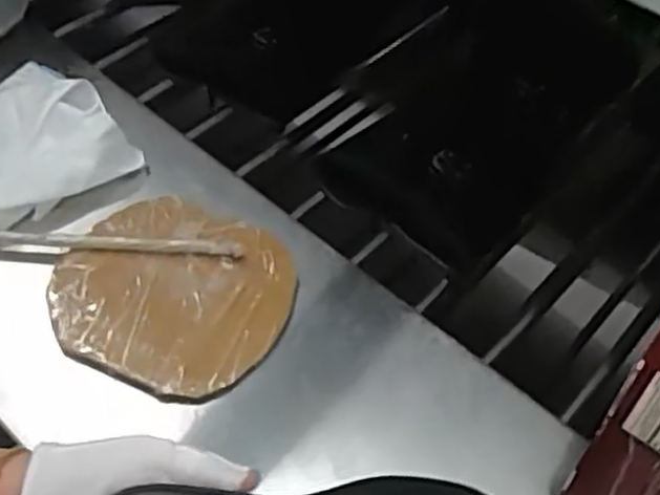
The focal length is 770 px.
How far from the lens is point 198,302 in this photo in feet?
1.71

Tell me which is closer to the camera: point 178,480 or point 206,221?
point 178,480

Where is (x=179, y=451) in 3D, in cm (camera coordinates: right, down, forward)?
(-7.5, 10.2, 38.6)

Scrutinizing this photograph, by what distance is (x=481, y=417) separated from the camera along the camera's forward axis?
0.49 m

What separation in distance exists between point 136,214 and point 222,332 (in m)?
0.13

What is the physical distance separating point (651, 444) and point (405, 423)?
16.1 centimetres

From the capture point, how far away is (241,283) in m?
0.53

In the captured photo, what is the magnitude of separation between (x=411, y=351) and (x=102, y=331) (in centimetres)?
20.3

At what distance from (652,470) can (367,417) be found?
17.8cm

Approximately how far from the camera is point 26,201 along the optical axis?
1.794 feet

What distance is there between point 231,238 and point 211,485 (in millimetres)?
208

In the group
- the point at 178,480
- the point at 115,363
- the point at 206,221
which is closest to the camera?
the point at 178,480

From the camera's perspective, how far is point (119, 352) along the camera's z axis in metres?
0.49

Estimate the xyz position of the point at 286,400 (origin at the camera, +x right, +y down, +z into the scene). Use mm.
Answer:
(-28, 99, 503)

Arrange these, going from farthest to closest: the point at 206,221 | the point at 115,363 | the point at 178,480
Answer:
1. the point at 206,221
2. the point at 115,363
3. the point at 178,480

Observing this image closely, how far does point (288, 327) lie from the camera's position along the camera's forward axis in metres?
0.51

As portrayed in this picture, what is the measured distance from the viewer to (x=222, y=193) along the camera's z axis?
0.59 m

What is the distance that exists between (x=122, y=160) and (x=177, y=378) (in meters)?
0.18

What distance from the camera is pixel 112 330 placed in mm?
503

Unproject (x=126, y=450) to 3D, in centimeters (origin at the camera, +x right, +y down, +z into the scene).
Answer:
(-9.9, 9.9, 37.7)

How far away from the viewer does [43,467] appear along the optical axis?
1.215 feet

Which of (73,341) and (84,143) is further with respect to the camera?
(84,143)
